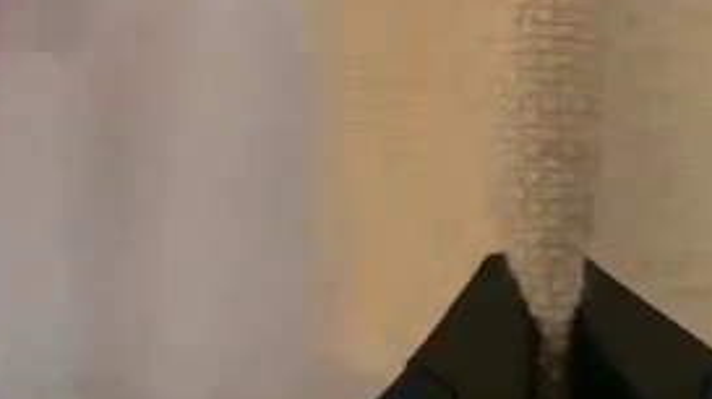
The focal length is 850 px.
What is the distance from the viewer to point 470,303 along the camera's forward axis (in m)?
0.09

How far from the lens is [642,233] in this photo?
20.1cm

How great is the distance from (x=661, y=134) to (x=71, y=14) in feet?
0.55

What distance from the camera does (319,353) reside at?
240 mm

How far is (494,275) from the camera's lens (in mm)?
97

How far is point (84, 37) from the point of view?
0.809 feet

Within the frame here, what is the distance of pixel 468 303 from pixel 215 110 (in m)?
0.16

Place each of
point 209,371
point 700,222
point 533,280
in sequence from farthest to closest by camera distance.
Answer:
point 209,371 > point 700,222 > point 533,280

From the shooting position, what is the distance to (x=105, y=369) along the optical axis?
268mm

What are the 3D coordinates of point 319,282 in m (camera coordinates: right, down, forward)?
(-0.009, 0.023, 0.237)

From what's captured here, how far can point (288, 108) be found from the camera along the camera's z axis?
0.23 m

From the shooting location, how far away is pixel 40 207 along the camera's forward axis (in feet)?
0.87

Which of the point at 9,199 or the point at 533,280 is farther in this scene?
the point at 9,199

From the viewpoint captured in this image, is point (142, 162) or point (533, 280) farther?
point (142, 162)

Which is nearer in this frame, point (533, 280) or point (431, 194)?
point (533, 280)

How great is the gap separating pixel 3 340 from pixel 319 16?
0.15 metres

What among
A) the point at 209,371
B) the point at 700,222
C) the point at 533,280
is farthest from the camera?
the point at 209,371

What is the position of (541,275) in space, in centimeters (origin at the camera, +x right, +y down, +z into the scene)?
(2.1, 0.8, 9.4)

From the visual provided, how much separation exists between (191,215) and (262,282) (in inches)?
1.10

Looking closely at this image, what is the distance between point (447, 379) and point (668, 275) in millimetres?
146

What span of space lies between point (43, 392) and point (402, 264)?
0.425ft

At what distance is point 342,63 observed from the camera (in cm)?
22.1

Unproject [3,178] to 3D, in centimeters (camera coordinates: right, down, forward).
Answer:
(-10.6, -0.7, 26.7)
